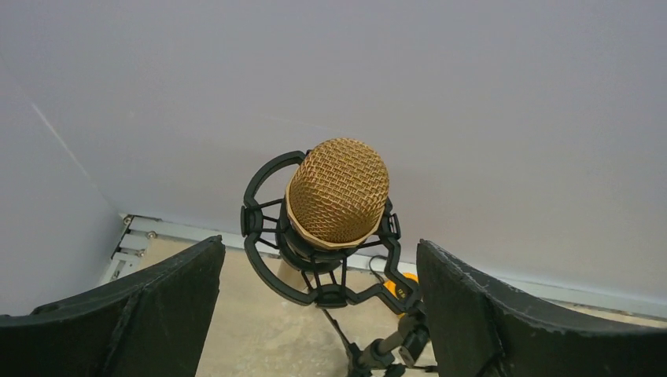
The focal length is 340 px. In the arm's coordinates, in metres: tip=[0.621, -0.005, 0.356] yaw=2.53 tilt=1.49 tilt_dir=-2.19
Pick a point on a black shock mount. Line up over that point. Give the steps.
Black shock mount: at (263, 263)
Where the gripper would land: (314, 287)
Offset right in the image: about -0.029 m
Offset up in the image: about 0.009 m
Image right, in the arm's axes = (cos(yaw), sin(yaw)) = (cos(2.53), sin(2.53)) = (-0.819, 0.574)
Image up, in the arm's axes = (-sin(yaw), cos(yaw)) = (-0.574, -0.819)
Move = offset right * image right + offset up * image up = -0.029 * (-0.819, 0.574) + 0.009 * (-0.574, -0.819) = (0.019, -0.024) m
Target = tip + move = (0.621, -0.005) + (0.019, -0.024) = (0.640, -0.029) m
Length of the move = sqrt(0.019^2 + (-0.024)^2) = 0.031 m
Lined up already (within 0.02 m)? 0.031 >= 0.02, so no
